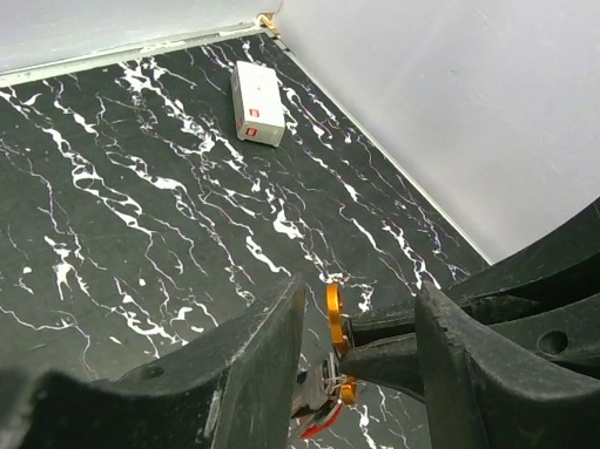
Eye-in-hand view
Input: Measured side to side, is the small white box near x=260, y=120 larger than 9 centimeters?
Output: no
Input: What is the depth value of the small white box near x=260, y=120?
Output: 0.572 meters
